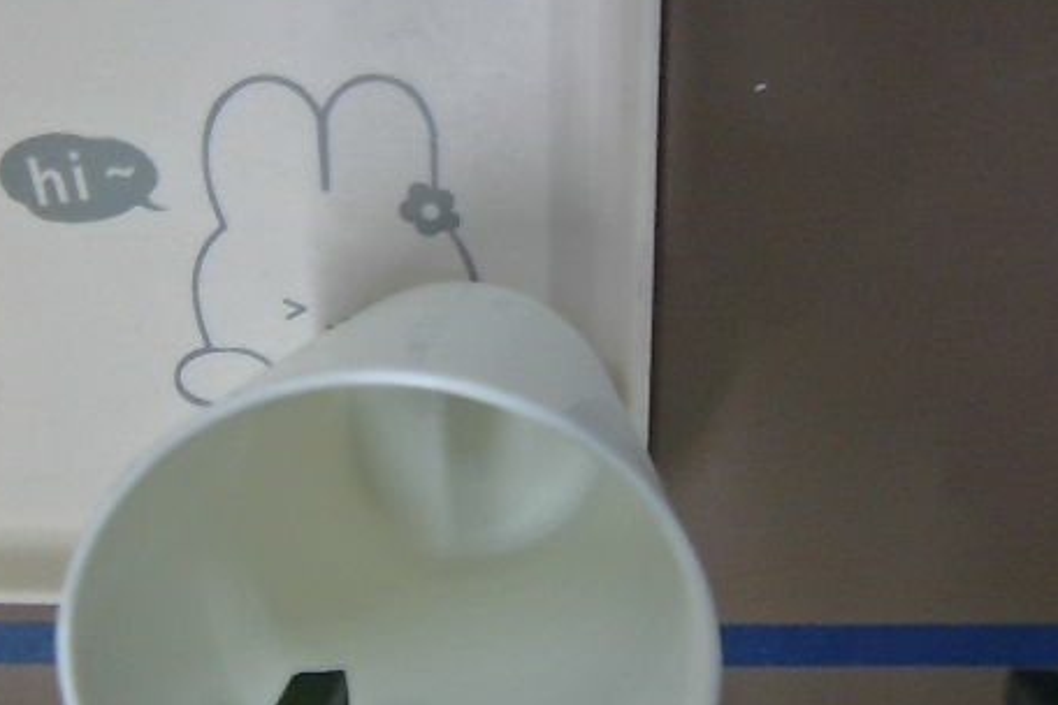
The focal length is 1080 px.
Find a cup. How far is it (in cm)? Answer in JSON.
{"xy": [425, 511], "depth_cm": 21.2}
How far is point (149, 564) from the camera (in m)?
0.140
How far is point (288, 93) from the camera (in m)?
0.189
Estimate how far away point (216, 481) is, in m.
0.160
